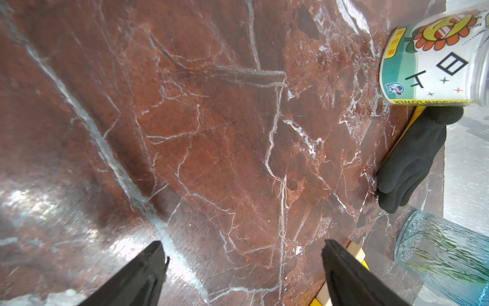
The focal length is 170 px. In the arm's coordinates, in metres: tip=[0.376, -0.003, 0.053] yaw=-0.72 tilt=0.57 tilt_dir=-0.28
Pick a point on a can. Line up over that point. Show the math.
Can: at (435, 62)
Spot straight below the gripper: (216, 211)
Gap right in the image ≈ 0.191 m
Gap up in the image ≈ 0.109 m
Image right, in the arm's axes = (cos(yaw), sin(yaw)) = (cos(-0.72), sin(-0.72)) = (0.752, -0.659)
Image up, in the arm's axes = (-sin(yaw), cos(yaw)) = (0.659, 0.752)
Move = gap right · image right + gap up · image up = 0.191 · (0.752, -0.659) + 0.109 · (0.659, 0.752) = (0.215, -0.044) m
New position = tip + move = (0.376, -0.003) + (0.215, -0.044) = (0.591, -0.047) m
Distance to move = √(0.215² + (-0.044)²) = 0.219 m
Already lined up (within 0.02 m)? 0.219 ≥ 0.02, so no
